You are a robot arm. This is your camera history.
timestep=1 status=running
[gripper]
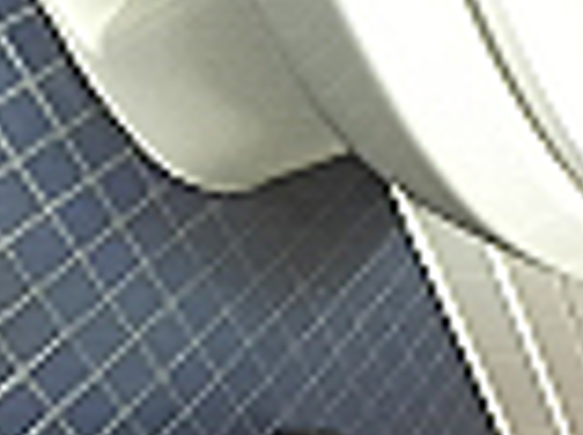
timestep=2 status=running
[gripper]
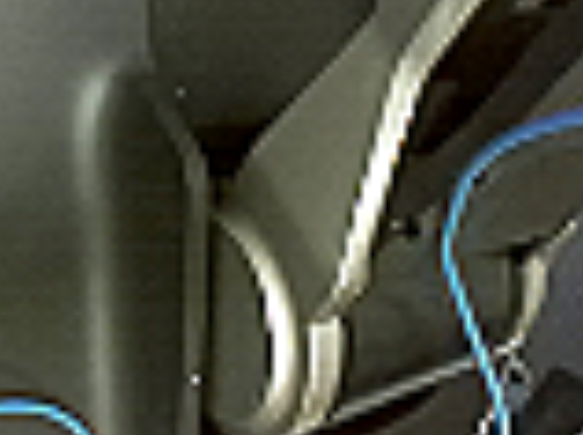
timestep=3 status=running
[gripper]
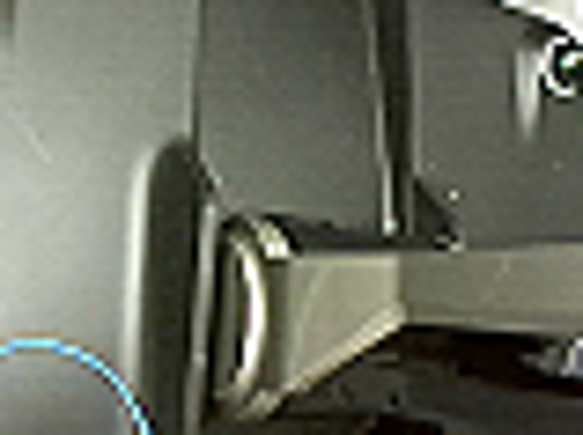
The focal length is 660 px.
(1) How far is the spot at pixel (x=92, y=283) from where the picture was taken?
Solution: 40.5 cm
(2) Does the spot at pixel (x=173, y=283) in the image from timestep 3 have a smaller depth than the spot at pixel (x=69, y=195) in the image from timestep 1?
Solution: yes
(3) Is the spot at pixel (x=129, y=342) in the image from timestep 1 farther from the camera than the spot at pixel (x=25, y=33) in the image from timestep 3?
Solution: yes
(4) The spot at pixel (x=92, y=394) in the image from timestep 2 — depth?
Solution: 30.6 cm
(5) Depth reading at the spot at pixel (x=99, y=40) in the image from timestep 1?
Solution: 60.1 cm
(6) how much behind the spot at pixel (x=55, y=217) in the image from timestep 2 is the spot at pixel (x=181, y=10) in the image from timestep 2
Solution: 6.1 cm
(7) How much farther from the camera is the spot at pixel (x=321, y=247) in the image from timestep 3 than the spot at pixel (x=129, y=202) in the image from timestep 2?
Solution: 10.1 cm
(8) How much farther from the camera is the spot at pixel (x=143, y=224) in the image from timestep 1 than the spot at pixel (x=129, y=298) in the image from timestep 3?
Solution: 27.7 cm
